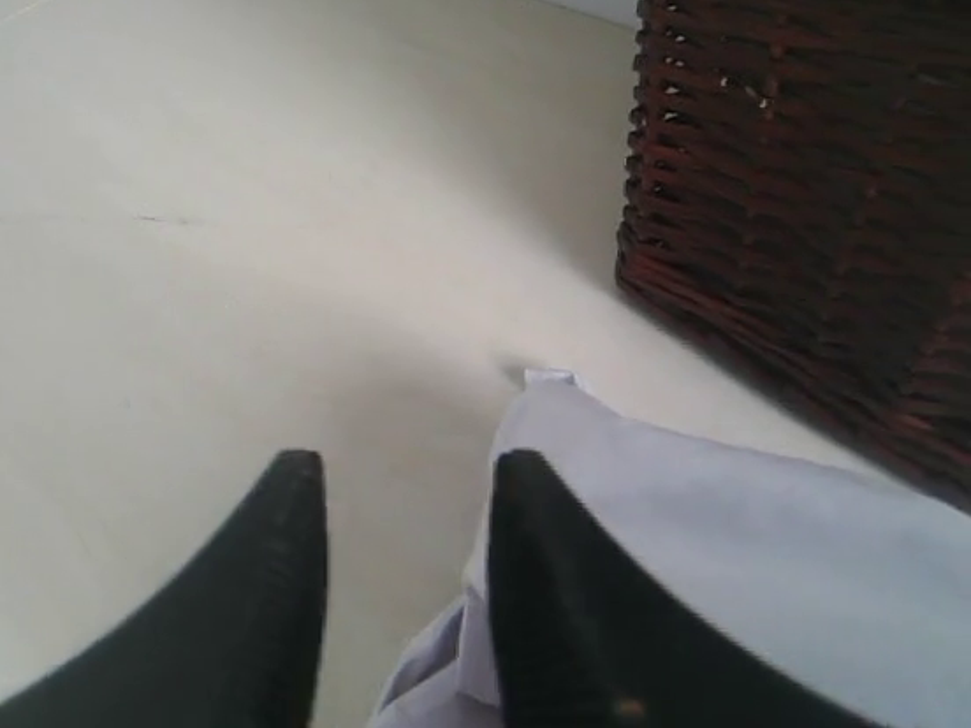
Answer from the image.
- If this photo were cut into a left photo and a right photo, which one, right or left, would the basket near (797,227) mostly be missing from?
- Left.
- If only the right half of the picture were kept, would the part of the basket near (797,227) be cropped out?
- No.
